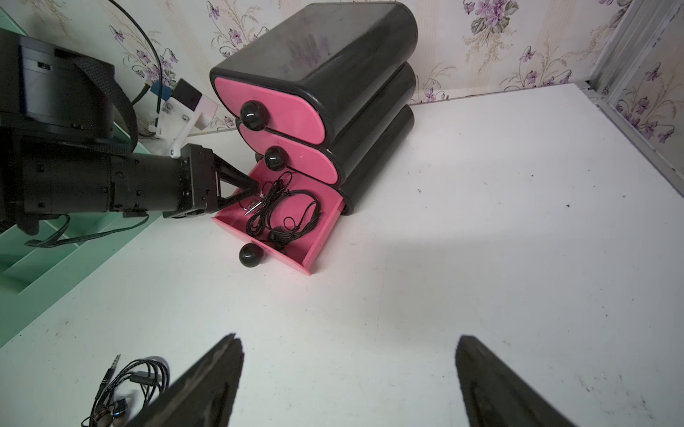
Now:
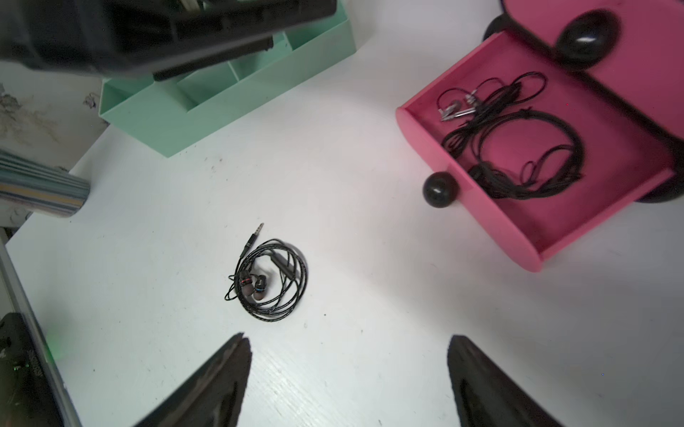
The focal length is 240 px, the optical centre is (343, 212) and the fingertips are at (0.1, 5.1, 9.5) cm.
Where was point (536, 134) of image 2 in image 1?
[298, 202]
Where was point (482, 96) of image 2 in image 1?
[266, 192]
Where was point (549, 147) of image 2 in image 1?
[306, 206]
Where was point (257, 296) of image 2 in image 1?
[118, 423]
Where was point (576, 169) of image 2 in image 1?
[318, 211]
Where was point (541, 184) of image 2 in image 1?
[304, 226]
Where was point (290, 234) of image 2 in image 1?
[148, 348]
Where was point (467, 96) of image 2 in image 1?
[260, 195]
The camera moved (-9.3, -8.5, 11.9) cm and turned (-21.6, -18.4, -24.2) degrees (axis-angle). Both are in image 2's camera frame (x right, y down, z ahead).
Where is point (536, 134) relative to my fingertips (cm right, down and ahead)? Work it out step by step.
Same point in image 1: (298, 202)
Lens distortion: small
With the camera's turn undone = (298, 202) rotated by (21.6, 18.4, 24.2) degrees = (403, 105)
Parallax in x = 403 − 536 = -133 px
Pixels from centre = 403 − 343 = 60 px
Depth = (focal length × move right − pixels from centre × move ahead) ÷ parallax = (240 × (-9.3) − 60 × 11.9) ÷ (-133) = (-2232 − 714) ÷ (-133) = -2946 ÷ (-133) = 22.2 cm
Right of the camera ≈ 17.9 cm
Down from the camera ≈ -6.7 cm
Offset = (right, down, depth) − fingertips = (17.9, -6.7, 22.2) − (0.1, 5.1, 9.5) = (17.8, -11.8, 12.7) cm
Between the fingers? no
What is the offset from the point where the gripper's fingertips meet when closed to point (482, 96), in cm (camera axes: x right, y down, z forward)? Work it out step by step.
Same point in image 1: (266, 192)
Lens distortion: small
With the camera's turn undone = (266, 192) rotated by (21.6, 18.4, 24.2) degrees = (376, 81)
Parallax in x = 376 − 482 = -106 px
Pixels from centre = 376 − 343 = 33 px
Depth = (focal length × move right − pixels from centre × move ahead) ÷ parallax = (240 × (-9.3) − 33 × 11.9) ÷ (-106) = (-2232 − 392.7) ÷ (-106) = -2624.7 ÷ (-106) = 24.8 cm
Right of the camera ≈ 14.4 cm
Down from the camera ≈ -11.1 cm
Offset = (right, down, depth) − fingertips = (14.4, -11.1, 24.8) − (0.1, 5.1, 9.5) = (14.3, -16.2, 15.3) cm
Between the fingers? no
